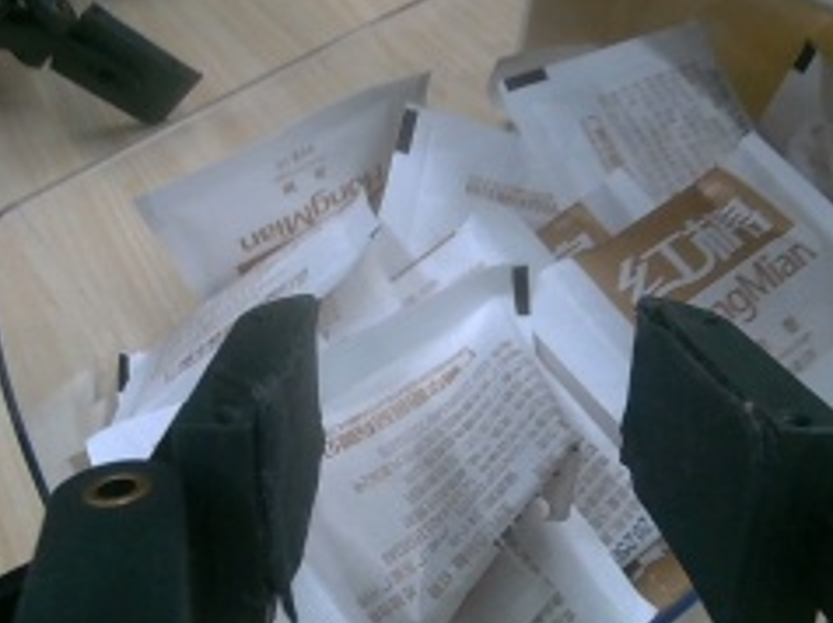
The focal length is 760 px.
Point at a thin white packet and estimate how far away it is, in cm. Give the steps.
Position in the image: (631, 106)
Edge pixels: (537, 153), (731, 94)
Size in pixels = √((731 − 537)² + (153 − 94)²) = 203 px
Real size ≈ 4.5 cm
Depth = focal length × real size / size in pixels = 760 × 4.5 / 203 = 16.8 cm
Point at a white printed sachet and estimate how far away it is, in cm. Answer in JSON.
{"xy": [449, 432], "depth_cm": 12.1}
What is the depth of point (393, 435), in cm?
12.1
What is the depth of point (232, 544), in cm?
7.1
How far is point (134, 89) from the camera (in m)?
0.235
